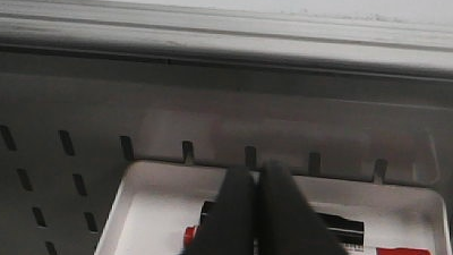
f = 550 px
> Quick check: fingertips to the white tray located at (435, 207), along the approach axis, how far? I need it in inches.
8 inches
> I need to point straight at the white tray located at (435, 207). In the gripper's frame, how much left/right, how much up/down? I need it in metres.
0.11 metres to the right / 0.14 metres down
